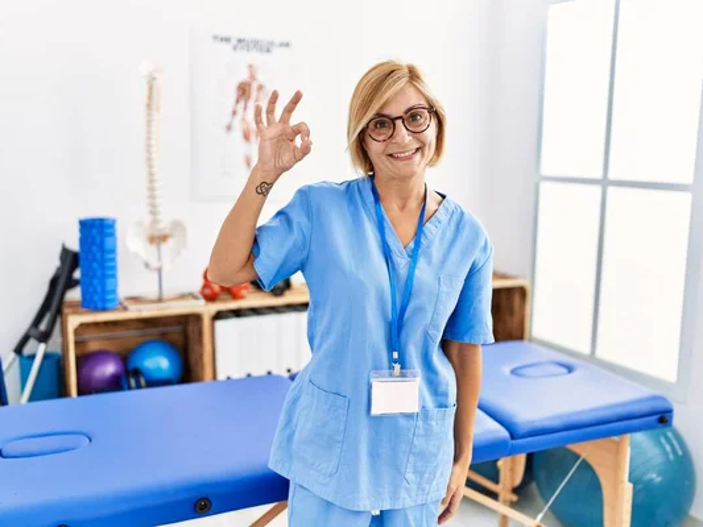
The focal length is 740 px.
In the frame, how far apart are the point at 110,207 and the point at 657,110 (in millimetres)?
2189

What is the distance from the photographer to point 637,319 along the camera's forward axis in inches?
118

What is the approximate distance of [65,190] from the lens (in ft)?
9.62

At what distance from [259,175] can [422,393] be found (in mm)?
522

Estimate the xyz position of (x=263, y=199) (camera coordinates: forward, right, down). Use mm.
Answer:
(1309, -156, -113)

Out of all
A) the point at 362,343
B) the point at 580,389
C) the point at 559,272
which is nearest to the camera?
the point at 362,343

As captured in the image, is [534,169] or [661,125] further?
[534,169]

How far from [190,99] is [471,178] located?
4.76 feet

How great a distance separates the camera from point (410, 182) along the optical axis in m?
1.45

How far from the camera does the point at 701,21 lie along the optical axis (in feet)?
8.77

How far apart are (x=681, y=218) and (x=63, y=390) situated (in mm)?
2467

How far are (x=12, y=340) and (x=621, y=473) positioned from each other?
7.51ft

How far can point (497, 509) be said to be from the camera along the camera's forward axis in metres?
2.19

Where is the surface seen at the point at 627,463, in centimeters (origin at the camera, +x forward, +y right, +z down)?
(223, 82, 59)

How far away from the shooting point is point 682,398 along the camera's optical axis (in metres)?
2.78

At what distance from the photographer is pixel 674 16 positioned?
9.12 feet

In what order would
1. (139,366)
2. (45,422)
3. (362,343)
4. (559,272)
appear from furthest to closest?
(559,272)
(139,366)
(45,422)
(362,343)

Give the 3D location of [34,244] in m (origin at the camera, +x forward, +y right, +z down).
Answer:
(2.92, -1.25, -0.08)

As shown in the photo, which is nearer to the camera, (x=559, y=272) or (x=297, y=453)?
(x=297, y=453)

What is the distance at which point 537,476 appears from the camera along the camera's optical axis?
9.57ft

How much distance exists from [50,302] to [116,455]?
138cm

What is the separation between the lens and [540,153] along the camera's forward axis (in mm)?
3450

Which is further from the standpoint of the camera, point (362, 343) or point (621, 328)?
point (621, 328)
